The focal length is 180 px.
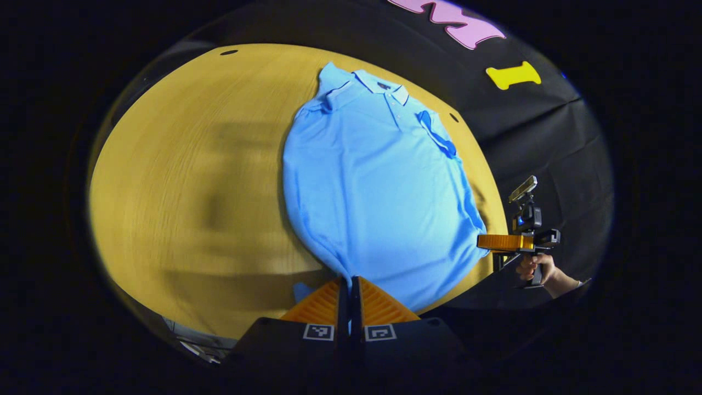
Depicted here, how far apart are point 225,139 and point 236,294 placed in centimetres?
18.7

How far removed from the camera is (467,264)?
9.30 inches

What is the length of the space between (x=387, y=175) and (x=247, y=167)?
17.8 centimetres

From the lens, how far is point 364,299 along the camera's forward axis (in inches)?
3.98

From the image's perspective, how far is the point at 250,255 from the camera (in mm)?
132

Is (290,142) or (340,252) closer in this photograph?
(340,252)

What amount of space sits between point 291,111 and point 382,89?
0.28 meters

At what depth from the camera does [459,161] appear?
1.169 feet

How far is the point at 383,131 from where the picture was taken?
0.27 meters

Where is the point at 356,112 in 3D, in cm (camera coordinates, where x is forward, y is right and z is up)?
(26.7, 1.2, 17.3)

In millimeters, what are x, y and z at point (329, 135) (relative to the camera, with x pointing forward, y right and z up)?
(219, -27, 100)

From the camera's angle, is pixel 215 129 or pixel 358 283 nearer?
pixel 358 283

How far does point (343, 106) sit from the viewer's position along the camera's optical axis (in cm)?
25.7

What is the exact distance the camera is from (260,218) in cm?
14.9

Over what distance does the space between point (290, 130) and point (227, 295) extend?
0.718 ft

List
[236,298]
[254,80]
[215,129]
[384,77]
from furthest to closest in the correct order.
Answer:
[384,77]
[254,80]
[215,129]
[236,298]

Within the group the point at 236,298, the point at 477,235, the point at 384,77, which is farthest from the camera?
the point at 384,77

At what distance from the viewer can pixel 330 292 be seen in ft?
0.36

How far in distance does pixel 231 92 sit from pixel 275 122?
4.72 inches

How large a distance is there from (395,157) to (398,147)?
0.03m

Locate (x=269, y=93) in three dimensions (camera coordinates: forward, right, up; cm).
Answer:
(20.6, -12.7, 19.2)

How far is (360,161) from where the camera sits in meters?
0.23

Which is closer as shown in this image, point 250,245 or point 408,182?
point 250,245
